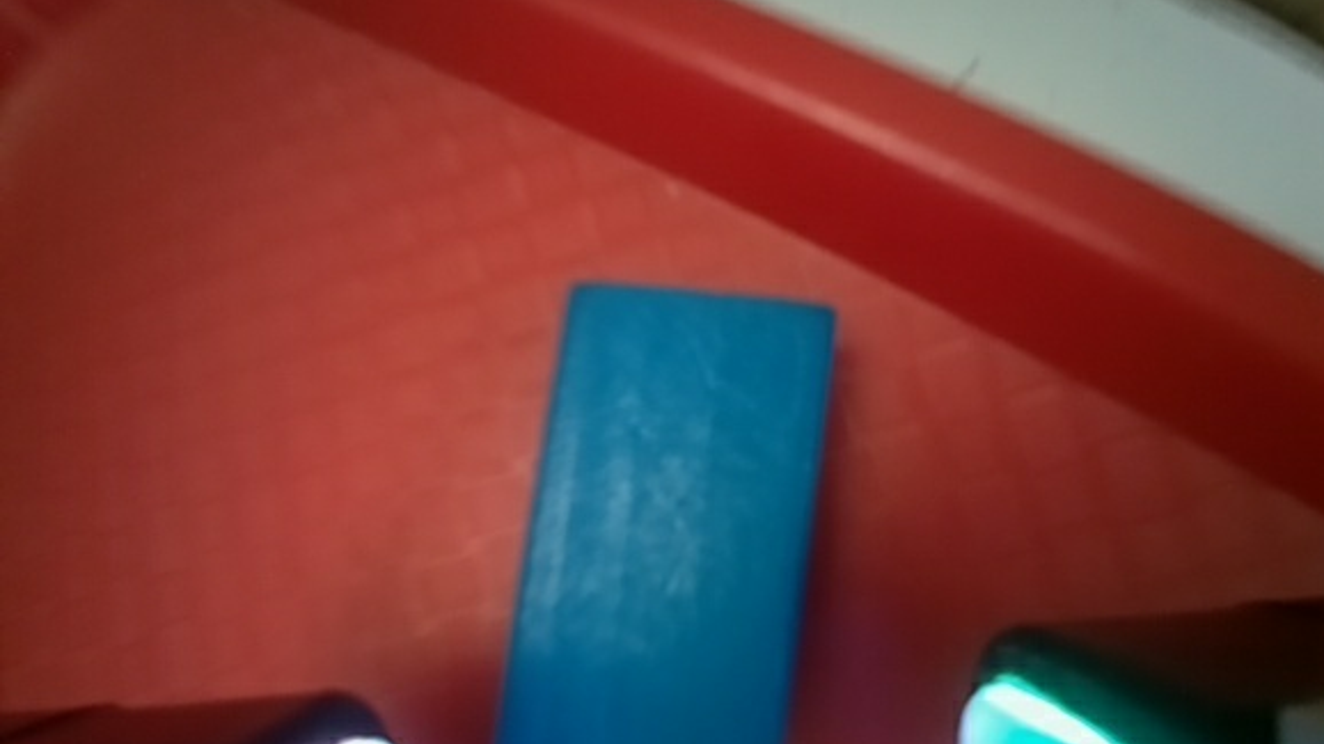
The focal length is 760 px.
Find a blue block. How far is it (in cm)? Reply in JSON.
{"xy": [663, 594], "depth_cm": 8.8}
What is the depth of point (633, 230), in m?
0.104
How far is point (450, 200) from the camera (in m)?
0.108
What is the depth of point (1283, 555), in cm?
8.9
